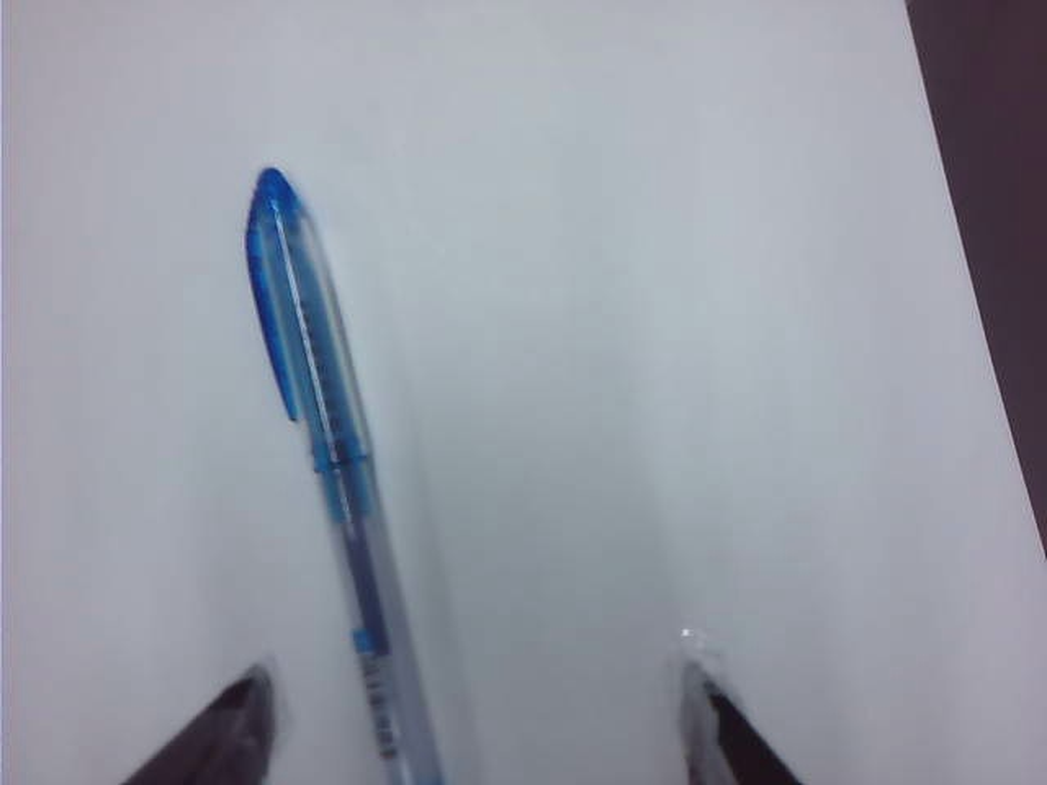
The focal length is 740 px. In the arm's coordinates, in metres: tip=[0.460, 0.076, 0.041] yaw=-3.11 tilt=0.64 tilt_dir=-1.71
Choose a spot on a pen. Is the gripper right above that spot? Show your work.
Pen: at (296, 301)
Going straight down, the gripper lands at: (457, 570)
Gap right in the picture: about -0.040 m
Gap up in the picture: about 0.063 m
Picture right, in the arm's axes = (cos(yaw), sin(yaw)) = (cos(-3.11), sin(-3.11)) = (-1.000, -0.032)
Picture up, in the arm's axes = (-sin(yaw), cos(yaw)) = (0.032, -1.000)
Move = gap right * picture right + gap up * picture up = -0.040 * (-1.000, -0.032) + 0.063 * (0.032, -1.000) = (0.042, -0.062) m
New position = tip + move = (0.460, 0.076) + (0.042, -0.062) = (0.502, 0.014) m
Distance to move = sqrt(0.042^2 + (-0.062)^2) = 0.075 m
Lined up (within 0.02 m)? 0.075 >= 0.02, so no
